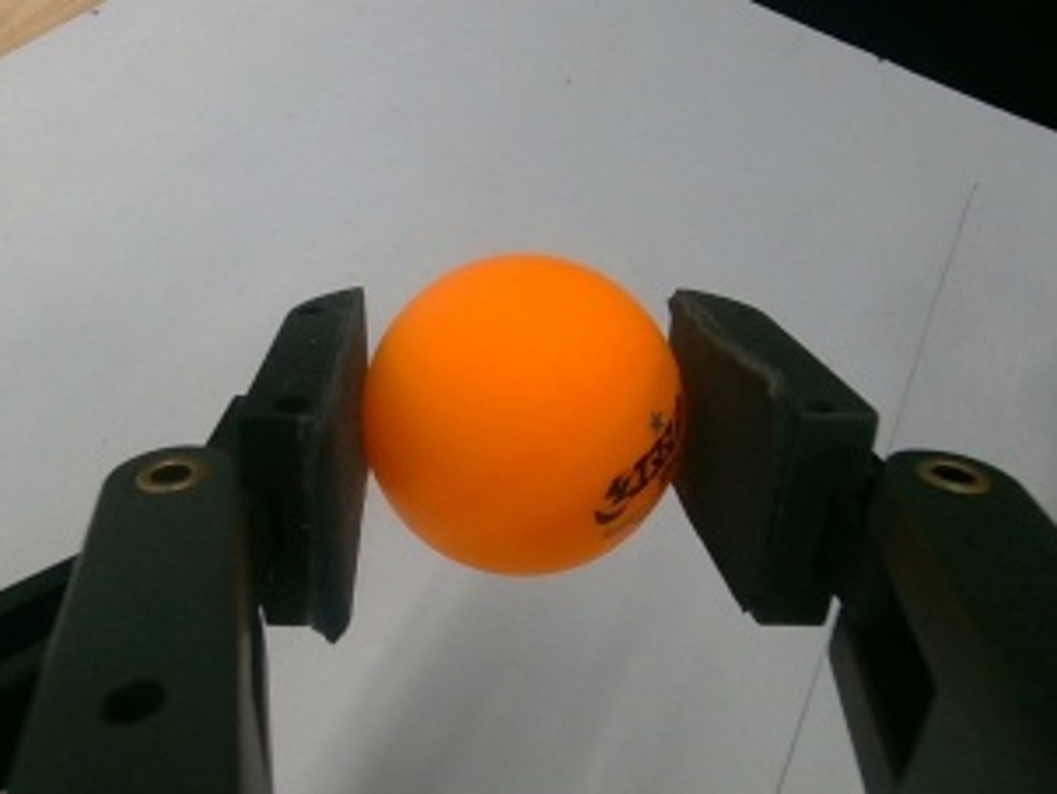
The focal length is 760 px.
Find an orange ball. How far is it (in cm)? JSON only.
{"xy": [519, 414], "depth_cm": 7.8}
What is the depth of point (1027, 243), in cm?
27.3
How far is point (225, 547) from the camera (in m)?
0.07
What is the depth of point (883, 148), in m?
0.29
